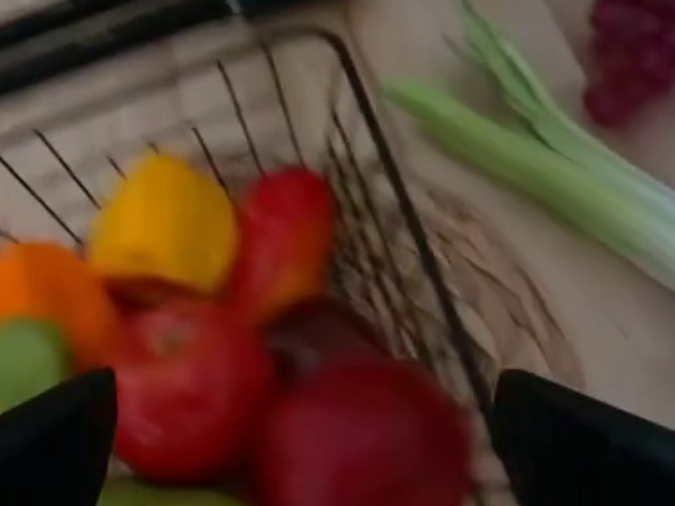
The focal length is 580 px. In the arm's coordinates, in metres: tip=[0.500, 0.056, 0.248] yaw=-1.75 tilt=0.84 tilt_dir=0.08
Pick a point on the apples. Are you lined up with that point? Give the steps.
Apples: pixel (360, 460)
Going straight down, the gripper lands at: (373, 475)
Offset right in the picture ≈ -0.003 m
Offset up in the picture ≈ 0.005 m
Picture right, in the arm's axes = (cos(yaw), sin(yaw)) = (cos(-1.75), sin(-1.75)) = (-0.178, -0.984)
Picture up, in the arm's axes = (-sin(yaw), cos(yaw)) = (0.984, -0.178)
Move = offset right × picture right + offset up × picture up = -0.003 × (-0.178, -0.984) + 0.005 × (0.984, -0.178) = (0.005, 0.002) m
Target = tip + move = (0.500, 0.056) + (0.005, 0.002) = (0.505, 0.058) m
Distance to move = √(0.005² + 0.002²) = 0.005 m
Lined up (within 0.02 m)? 0.005 < 0.02, so yes
